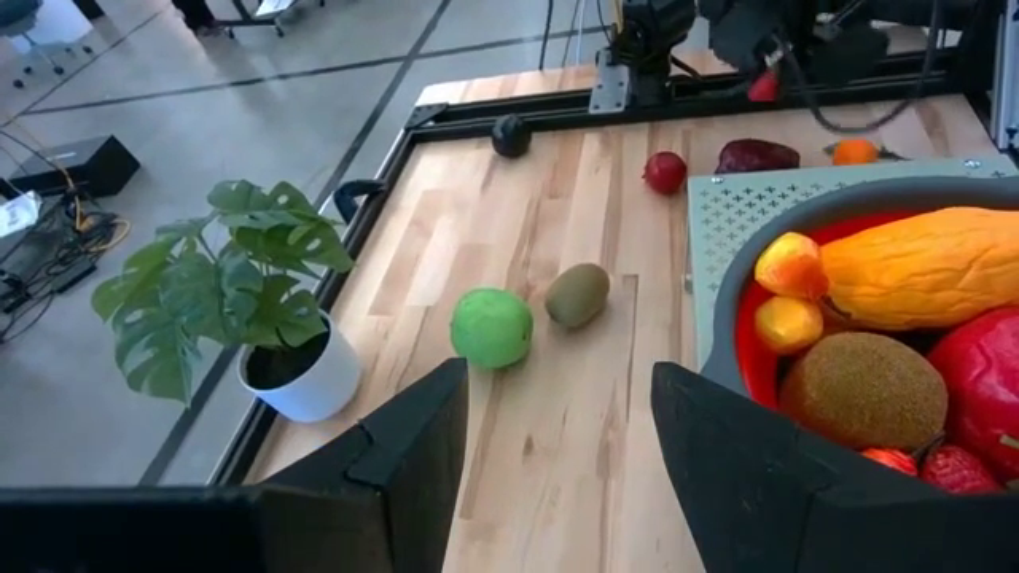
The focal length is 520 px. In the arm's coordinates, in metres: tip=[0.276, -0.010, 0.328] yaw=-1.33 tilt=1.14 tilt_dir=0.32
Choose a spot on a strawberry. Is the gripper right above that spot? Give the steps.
Strawberry: at (957, 471)
Going straight down, the gripper lands: below the picture
Offset right in the picture ≈ 0.145 m
Offset up in the picture ≈ 0.028 m
Picture right, in the arm's axes = (cos(yaw), sin(yaw)) = (cos(-1.33), sin(-1.33)) = (0.238, -0.971)
Picture up, in the arm's axes = (-sin(yaw), cos(yaw)) = (0.971, 0.238)
Move = offset right * picture right + offset up * picture up = 0.145 * (0.238, -0.971) + 0.028 * (0.971, 0.238) = (0.062, -0.134) m
Target = tip + move = (0.276, -0.010) + (0.062, -0.134) = (0.338, -0.144) m
Length of the move = sqrt(0.062^2 + (-0.134)^2) = 0.148 m
Lined up (within 0.02 m)? 0.148 >= 0.02, so no
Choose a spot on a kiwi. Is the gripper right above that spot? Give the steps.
Kiwi: at (865, 392)
Going straight down, the gripper lands: below the picture
Offset right in the picture ≈ 0.115 m
Offset up in the picture ≈ 0.054 m
Picture right, in the arm's axes = (cos(yaw), sin(yaw)) = (cos(-1.33), sin(-1.33)) = (0.238, -0.971)
Picture up, in the arm's axes = (-sin(yaw), cos(yaw)) = (0.971, 0.238)
Move = offset right * picture right + offset up * picture up = 0.115 * (0.238, -0.971) + 0.054 * (0.971, 0.238) = (0.080, -0.099) m
Target = tip + move = (0.276, -0.010) + (0.080, -0.099) = (0.356, -0.109) m
Length of the move = sqrt(0.080^2 + (-0.099)^2) = 0.127 m
Lined up (within 0.02 m)? 0.127 >= 0.02, so no
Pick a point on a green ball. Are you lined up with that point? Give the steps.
Green ball: at (494, 320)
Going straight down, the gripper lands: below the picture
Offset right in the picture ≈ -0.074 m
Offset up in the picture ≈ 0.248 m
Picture right, in the arm's axes = (cos(yaw), sin(yaw)) = (cos(-1.33), sin(-1.33)) = (0.238, -0.971)
Picture up, in the arm's axes = (-sin(yaw), cos(yaw)) = (0.971, 0.238)
Move = offset right * picture right + offset up * picture up = -0.074 * (0.238, -0.971) + 0.248 * (0.971, 0.238) = (0.223, 0.131) m
Target = tip + move = (0.276, -0.010) + (0.223, 0.131) = (0.499, 0.121) m
Length of the move = sqrt(0.223^2 + 0.131^2) = 0.259 m
Lined up (within 0.02 m)? 0.259 >= 0.02, so no
